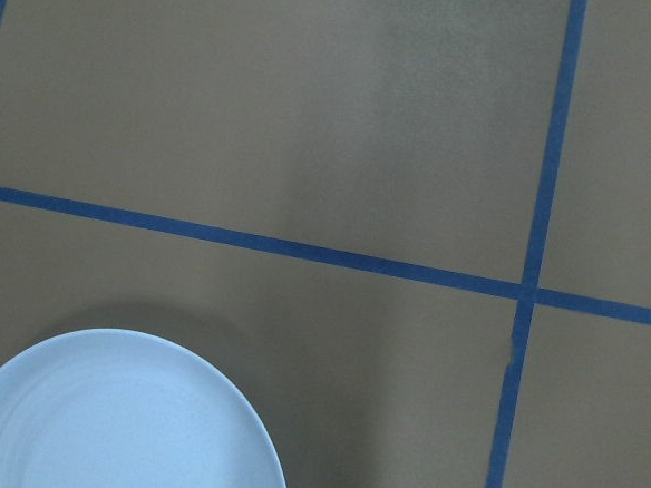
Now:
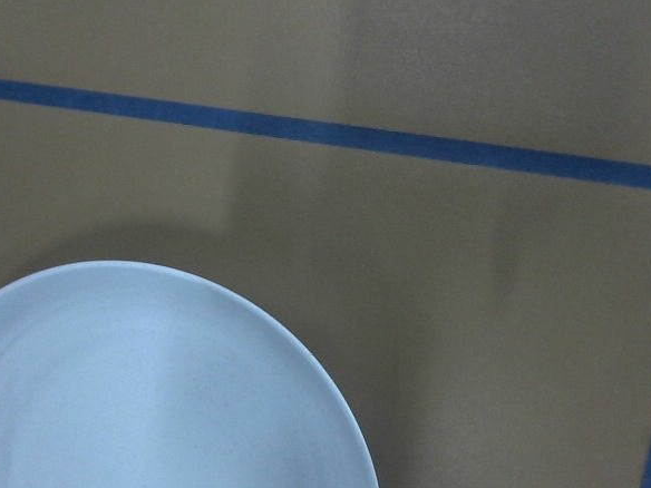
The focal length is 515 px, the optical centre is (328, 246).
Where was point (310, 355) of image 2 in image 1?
[246, 401]
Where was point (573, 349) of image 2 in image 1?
[434, 404]
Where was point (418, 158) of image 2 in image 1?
[331, 265]
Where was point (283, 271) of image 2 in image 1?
[235, 340]
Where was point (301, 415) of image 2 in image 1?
[240, 446]
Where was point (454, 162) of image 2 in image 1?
[355, 269]
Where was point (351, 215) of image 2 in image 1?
[284, 302]
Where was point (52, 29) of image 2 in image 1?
[85, 163]
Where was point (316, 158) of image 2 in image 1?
[261, 262]
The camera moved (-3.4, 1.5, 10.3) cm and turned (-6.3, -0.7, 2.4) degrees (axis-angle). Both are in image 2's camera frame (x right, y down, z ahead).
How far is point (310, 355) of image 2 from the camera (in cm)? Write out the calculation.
In image 1: (246, 401)
Lens distortion: small
Corrected for the turn = (246, 401) rotated by (6.3, 0.7, -2.4) degrees = (260, 344)
Disparity in x = 260 - 310 = -50 px
Pixels from centre = 260 - 328 = -68 px
Depth = (focal length · move right - pixels from centre · move ahead) / disparity = (515 · (-3.4) - (-68) · 10.3) / (-50) = (-1751 - (-700.4)) / (-50) = -1050.6 / (-50) = 21.0 cm
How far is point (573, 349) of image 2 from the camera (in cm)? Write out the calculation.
In image 1: (434, 404)
Lens distortion: small
Corrected for the turn = (434, 404) rotated by (6.3, 0.7, -2.4) degrees = (443, 340)
Disparity in x = 443 - 573 = -130 px
Pixels from centre = 443 - 328 = 115 px
Depth = (focal length · move right - pixels from centre · move ahead) / disparity = (515 · (-3.4) - 115 · 10.3) / (-130) = (-1751 - 1184.5) / (-130) = -2935.5 / (-130) = 22.6 cm
